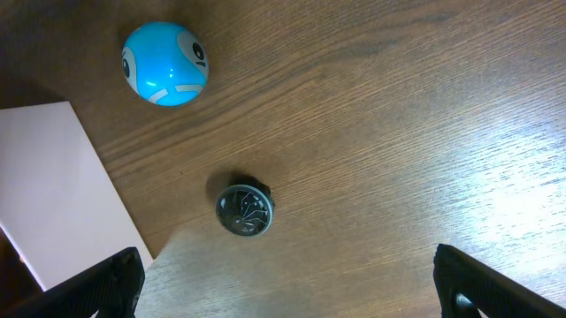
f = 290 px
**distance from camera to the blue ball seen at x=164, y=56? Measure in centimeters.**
I'd estimate 19.2 cm.

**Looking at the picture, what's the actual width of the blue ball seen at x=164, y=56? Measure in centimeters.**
5.9 cm or so.

